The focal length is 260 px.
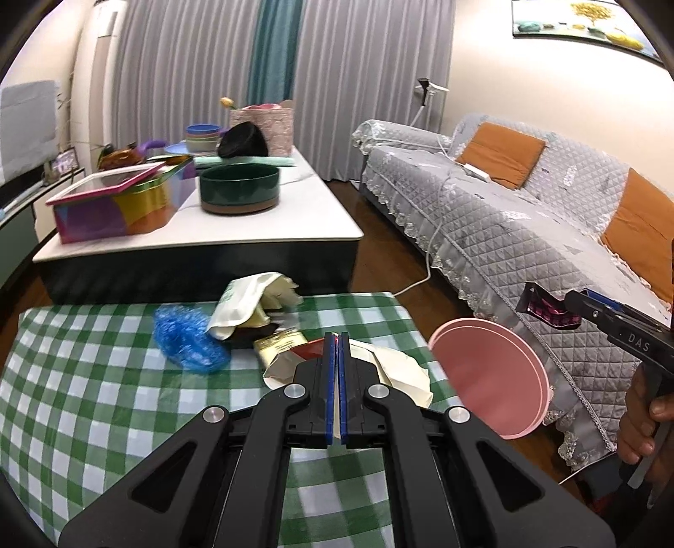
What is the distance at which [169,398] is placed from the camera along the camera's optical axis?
0.711 ft

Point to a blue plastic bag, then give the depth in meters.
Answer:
(185, 337), 0.260 meters

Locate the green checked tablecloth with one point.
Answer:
(84,400)

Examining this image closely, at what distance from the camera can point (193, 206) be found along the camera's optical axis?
39.4 centimetres

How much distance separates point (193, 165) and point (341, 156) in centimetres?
184.3

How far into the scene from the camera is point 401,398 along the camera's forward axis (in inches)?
2.91

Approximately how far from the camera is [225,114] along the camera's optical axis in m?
1.600

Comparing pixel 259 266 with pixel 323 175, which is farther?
pixel 323 175

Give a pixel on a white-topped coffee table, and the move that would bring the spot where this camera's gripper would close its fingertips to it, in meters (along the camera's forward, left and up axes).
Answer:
(274, 227), offset (0.219, 0.087, 0.100)

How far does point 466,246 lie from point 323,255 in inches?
25.47

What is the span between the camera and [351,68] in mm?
1622

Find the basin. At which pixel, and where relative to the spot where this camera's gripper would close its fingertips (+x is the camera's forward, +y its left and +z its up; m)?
[489,379], offset (0.321, -0.324, -0.189)

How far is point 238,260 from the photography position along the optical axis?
327 millimetres

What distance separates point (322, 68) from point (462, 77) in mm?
1198

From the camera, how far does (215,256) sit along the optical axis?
1.031 feet

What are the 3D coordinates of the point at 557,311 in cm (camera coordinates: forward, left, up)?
(17.2, -20.2, -3.3)

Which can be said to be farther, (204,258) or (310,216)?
(310,216)

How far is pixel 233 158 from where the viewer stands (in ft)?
2.088

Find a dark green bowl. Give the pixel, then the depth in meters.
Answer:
[239, 187], 0.350 meters

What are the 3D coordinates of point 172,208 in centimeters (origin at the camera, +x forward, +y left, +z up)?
(34.8, 26.6, 10.6)

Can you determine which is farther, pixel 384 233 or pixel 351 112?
pixel 351 112

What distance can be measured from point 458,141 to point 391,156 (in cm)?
74.8

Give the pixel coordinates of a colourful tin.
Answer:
(114,206)
